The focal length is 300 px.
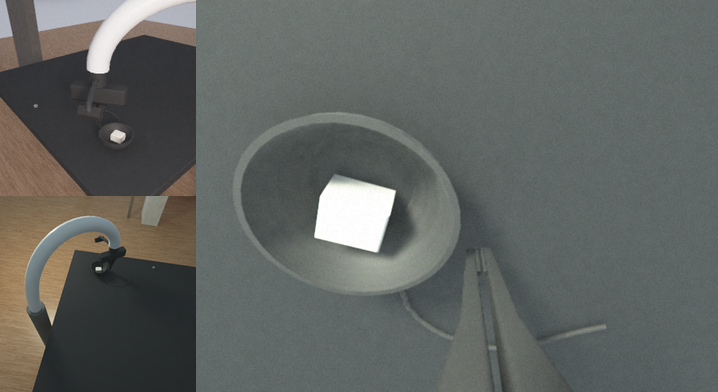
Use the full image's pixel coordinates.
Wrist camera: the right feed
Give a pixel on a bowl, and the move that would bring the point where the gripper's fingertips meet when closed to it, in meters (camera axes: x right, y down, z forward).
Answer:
(298, 181), offset (-0.091, -0.036, -0.016)

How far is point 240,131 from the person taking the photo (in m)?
0.14

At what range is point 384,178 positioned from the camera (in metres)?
0.15

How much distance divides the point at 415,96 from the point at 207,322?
24.0 cm

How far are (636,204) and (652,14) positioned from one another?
9.5 cm

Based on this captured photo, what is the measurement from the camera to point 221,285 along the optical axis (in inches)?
7.81

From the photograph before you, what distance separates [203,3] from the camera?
11.1 cm

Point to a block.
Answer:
(353, 213)

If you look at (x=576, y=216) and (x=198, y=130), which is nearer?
(x=198, y=130)

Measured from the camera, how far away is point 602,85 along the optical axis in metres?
0.14

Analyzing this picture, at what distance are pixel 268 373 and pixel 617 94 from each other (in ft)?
1.13

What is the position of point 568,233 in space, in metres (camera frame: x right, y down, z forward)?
(0.067, 0.022, 0.184)

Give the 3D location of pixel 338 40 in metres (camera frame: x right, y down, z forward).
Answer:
(-0.049, -0.065, 0.121)

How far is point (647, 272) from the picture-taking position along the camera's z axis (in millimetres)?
206

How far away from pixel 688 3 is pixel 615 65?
0.101ft

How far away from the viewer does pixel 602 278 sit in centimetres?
20.8

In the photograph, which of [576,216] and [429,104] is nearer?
[429,104]

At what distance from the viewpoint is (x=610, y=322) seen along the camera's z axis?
23.6 centimetres
